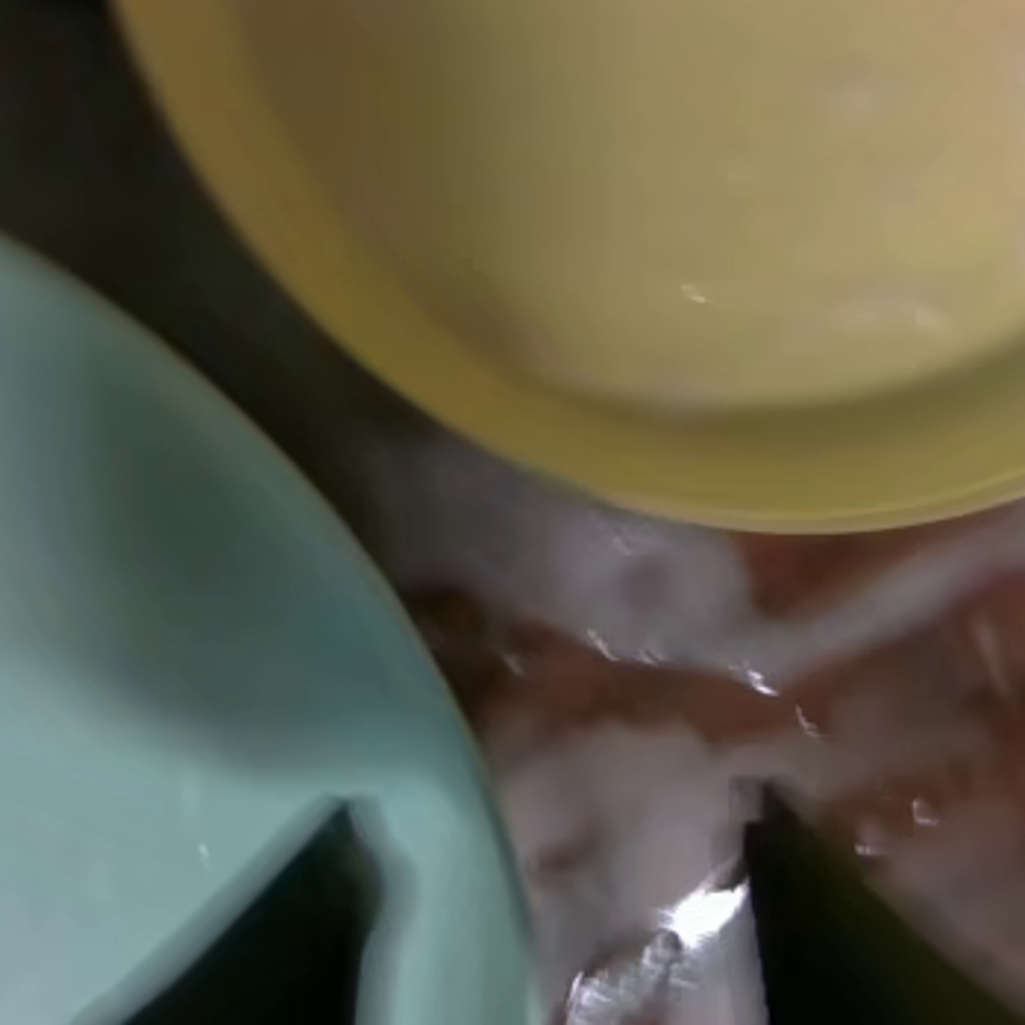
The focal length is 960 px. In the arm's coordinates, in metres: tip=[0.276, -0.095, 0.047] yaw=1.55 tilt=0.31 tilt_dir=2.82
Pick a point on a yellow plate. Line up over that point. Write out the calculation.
Yellow plate: pixel (914, 456)
Spot straight below the gripper: (499, 689)
Error right in the picture ≈ 0.061 m
Error up in the picture ≈ 0.037 m
Picture right, in the arm's axes = (cos(yaw), sin(yaw)) = (cos(1.55), sin(1.55)) = (0.021, 1.000)
Picture up, in the arm's axes = (-sin(yaw), cos(yaw)) = (-1.000, 0.021)
Move = error right * picture right + error up * picture up = 0.061 * (0.021, 1.000) + 0.037 * (-1.000, 0.021) = (-0.036, 0.062) m
Target = tip + move = (0.276, -0.095) + (-0.036, 0.062) = (0.240, -0.033) m
Length of the move = sqrt((-0.036)^2 + 0.062^2) = 0.072 m
Lined up to begin with (within 0.02 m)? 0.072 >= 0.02, so no
